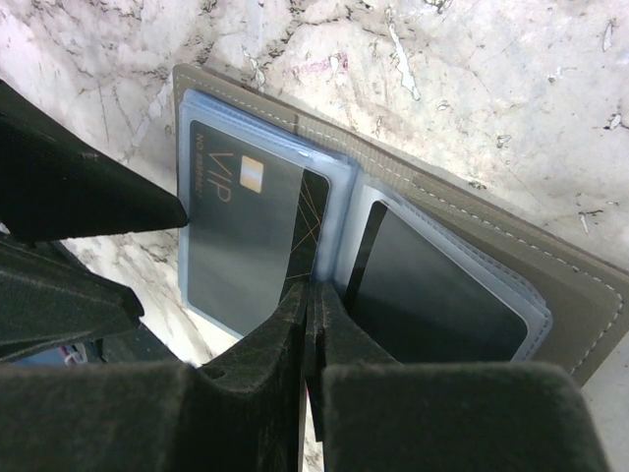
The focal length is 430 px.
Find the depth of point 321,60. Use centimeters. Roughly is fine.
Depth: 13 centimeters.
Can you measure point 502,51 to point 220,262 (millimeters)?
The distance is about 119 millimeters.
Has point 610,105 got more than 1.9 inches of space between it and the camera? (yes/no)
yes
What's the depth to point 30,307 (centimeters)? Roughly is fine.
12 centimeters from the camera.
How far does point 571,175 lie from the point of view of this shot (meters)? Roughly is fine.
Point 571,175 sits about 0.09 meters away.
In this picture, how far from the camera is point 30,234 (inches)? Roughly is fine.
Point 30,234 sits about 7 inches away.
